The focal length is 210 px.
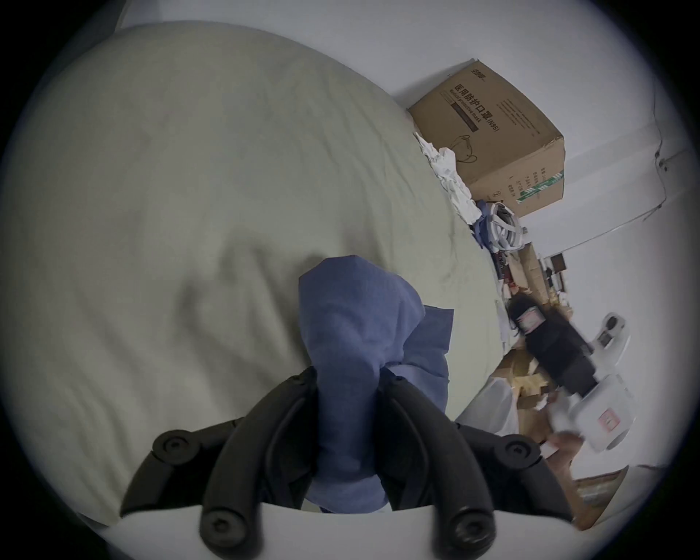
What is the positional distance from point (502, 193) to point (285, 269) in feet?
2.872

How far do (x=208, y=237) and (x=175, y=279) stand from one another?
4.4 cm

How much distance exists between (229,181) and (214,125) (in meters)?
0.094

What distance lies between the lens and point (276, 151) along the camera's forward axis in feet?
0.685

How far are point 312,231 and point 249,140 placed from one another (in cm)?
13.9

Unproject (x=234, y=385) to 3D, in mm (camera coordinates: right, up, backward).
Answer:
(-86, -78, -125)

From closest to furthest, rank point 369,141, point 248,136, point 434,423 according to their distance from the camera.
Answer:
point 434,423 < point 248,136 < point 369,141

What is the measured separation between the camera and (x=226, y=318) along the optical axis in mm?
137

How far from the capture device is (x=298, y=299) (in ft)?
0.588

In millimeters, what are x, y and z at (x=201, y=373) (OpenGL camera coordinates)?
(-106, -66, -113)

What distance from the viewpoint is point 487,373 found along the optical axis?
414 millimetres

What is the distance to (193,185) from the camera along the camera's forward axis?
0.140 meters

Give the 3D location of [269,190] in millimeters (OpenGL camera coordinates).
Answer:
(-83, 93, -190)

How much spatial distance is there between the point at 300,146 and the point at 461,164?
67.9 centimetres

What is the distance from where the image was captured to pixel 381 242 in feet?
0.905

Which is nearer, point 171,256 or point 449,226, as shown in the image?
point 171,256

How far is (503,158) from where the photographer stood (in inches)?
19.60

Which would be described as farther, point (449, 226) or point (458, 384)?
point (449, 226)

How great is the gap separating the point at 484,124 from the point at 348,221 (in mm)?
782

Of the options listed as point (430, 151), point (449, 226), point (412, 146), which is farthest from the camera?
point (430, 151)

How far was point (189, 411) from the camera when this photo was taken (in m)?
0.097

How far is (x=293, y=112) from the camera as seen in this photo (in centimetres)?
24.9
